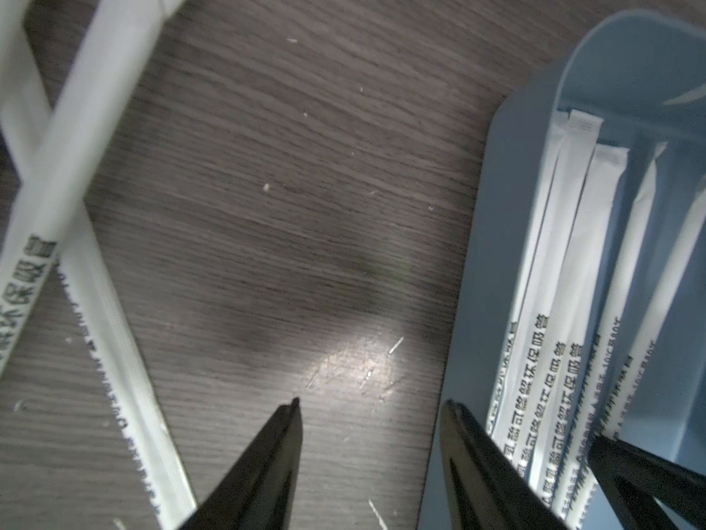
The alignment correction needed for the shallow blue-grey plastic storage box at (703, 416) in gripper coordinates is 195 millimeters right and 65 millimeters down.
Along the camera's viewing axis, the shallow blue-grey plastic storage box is 169 millimeters out.
